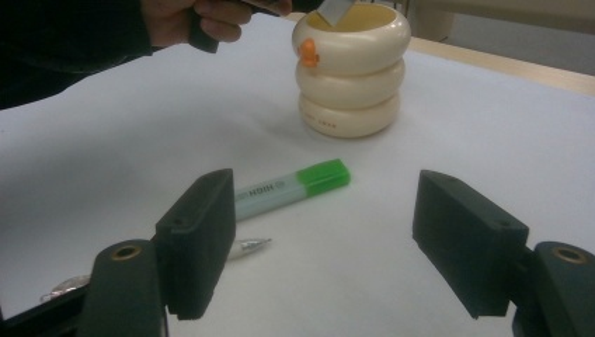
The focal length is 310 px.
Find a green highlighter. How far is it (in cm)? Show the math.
Position in the image: (278, 193)
Edges: (286, 176), (294, 201)
Size in pixels = √((294 - 286)² + (201 - 176)²) = 26 px
Actual size ≈ 2.1 cm
Depth = focal length · actual size / size in pixels = 310 · 2.1 / 26 = 25.0 cm
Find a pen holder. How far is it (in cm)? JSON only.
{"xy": [350, 69], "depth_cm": 24.6}
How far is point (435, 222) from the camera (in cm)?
8.9
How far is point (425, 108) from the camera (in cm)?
32.5
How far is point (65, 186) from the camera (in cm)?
28.3
